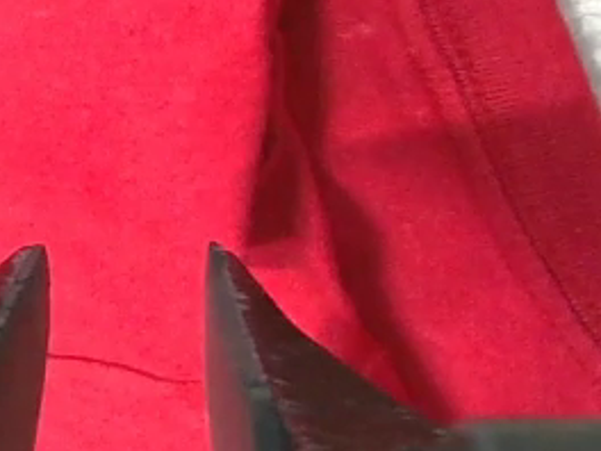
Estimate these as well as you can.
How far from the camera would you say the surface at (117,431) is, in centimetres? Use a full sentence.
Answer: Seen from the camera, the surface at (117,431) lies at a depth of 22.8cm.
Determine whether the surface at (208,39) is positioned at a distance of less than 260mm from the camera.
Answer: Yes.
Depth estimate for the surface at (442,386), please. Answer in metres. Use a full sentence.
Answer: The surface at (442,386) has a depth from the camera of 0.184m.
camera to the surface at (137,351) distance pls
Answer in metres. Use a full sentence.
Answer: In this image, the depth of the surface at (137,351) is roughly 0.213m.
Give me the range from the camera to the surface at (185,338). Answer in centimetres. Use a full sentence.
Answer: The surface at (185,338) lies at roughly 20.3cm from the camera.
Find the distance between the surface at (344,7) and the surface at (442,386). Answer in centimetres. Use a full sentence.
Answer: The estimated distance from the surface at (442,386) to the surface at (344,7) is 7.6cm.
